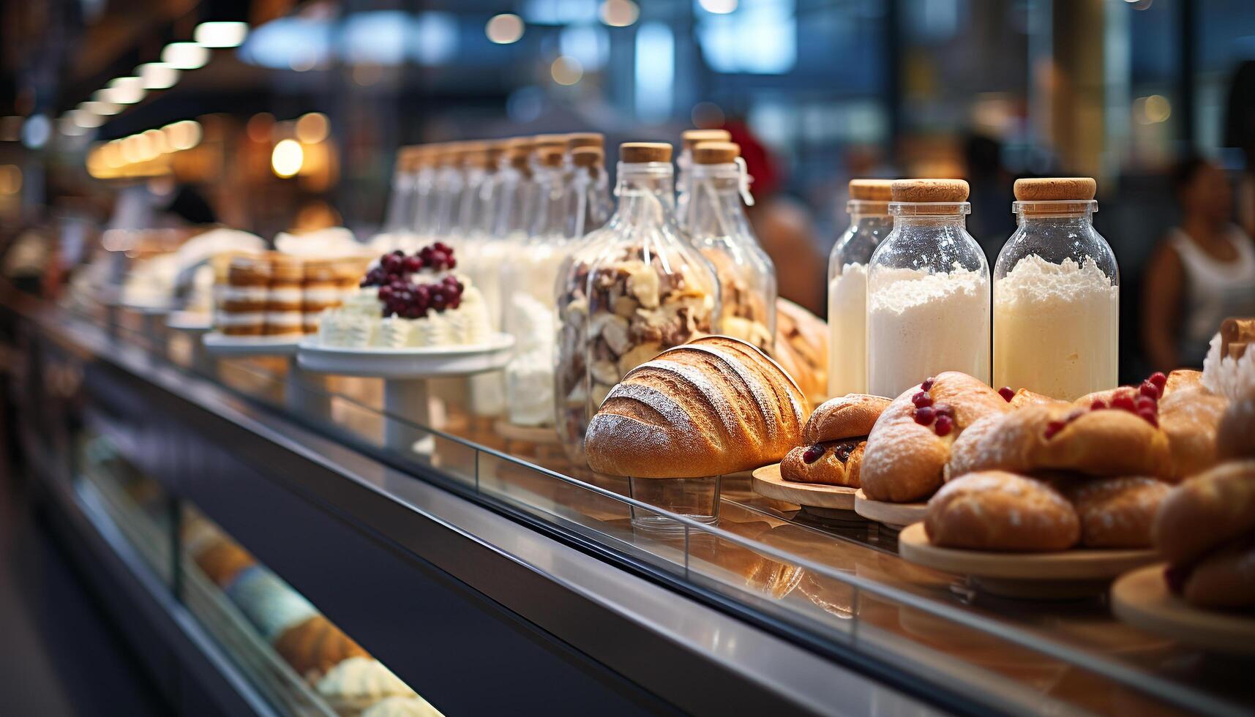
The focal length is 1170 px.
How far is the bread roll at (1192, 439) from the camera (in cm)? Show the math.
Opposite edges: (1188, 386), (1188, 477)
True size ≈ 7.5 cm
Apparent size = 477 − 386 = 91 px
Distance from the camera = focal length × true size ÷ apparent size = 1170 × 7.5 ÷ 91 = 96.4 cm
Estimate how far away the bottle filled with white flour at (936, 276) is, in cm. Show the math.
Opposite edges: (896, 180), (895, 397)
True size ≈ 24.4 cm
Apparent size = √((896 − 895)² + (397 − 180)²) = 217 px
Distance from the camera = focal length × true size ÷ apparent size = 1170 × 24.4 ÷ 217 = 131.6 cm
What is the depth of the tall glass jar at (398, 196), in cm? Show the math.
Opposite edges: (417, 146), (385, 252)
True size ≈ 27.4 cm
Apparent size = √((417 − 385)² + (252 − 146)²) = 111 px
Distance from the camera = focal length × true size ÷ apparent size = 1170 × 27.4 ÷ 111 = 288.8 cm
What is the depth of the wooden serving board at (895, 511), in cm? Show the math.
Opposite edges: (854, 503), (924, 518)
True size ≈ 6.5 cm
Apparent size = √((924 − 854)² + (518 − 503)²) = 72 px
Distance from the camera = focal length × true size ÷ apparent size = 1170 × 6.5 ÷ 72 = 105.6 cm
